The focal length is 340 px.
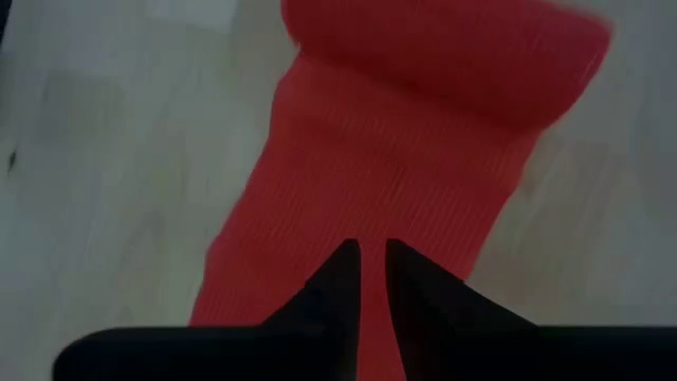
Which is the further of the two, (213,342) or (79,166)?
(79,166)

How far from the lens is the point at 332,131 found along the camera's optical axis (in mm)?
143

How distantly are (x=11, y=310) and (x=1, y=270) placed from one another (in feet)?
0.068

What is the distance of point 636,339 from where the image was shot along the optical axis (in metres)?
0.035

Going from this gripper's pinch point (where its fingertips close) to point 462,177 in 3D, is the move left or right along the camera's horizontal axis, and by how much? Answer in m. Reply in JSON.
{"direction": "right", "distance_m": 0.038}

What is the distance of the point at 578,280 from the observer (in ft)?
0.438

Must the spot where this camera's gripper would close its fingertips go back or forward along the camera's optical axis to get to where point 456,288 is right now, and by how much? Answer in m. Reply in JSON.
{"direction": "back", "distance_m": 0.038}

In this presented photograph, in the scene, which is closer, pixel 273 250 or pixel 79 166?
pixel 273 250

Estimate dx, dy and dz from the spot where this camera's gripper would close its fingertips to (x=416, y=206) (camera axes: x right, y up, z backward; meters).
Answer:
(0.020, 0.013, -0.028)

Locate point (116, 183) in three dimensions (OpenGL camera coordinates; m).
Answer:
(-0.107, 0.004, -0.163)

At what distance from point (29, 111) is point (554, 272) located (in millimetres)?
254

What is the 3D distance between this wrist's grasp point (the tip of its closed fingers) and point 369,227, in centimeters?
3.1

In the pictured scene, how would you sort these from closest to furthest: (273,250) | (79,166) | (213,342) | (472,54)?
(213,342), (472,54), (273,250), (79,166)

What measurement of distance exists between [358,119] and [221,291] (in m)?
0.095

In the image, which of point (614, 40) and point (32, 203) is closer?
point (614, 40)

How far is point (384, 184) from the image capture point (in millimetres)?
139

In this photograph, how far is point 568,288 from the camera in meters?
0.134

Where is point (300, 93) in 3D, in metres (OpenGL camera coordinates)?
(-0.017, 0.042, -0.146)

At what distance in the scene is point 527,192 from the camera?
13.7 cm

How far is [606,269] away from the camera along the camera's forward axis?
0.132 m

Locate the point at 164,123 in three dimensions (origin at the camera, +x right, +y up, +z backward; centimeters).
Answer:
(-8.2, 3.2, -16.0)

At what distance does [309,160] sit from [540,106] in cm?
9.0

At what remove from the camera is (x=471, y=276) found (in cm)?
13.9

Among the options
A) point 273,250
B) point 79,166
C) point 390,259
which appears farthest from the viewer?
point 79,166

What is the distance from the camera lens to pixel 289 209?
14.5 centimetres

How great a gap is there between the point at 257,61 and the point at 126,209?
93 millimetres

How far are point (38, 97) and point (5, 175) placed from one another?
4.3cm
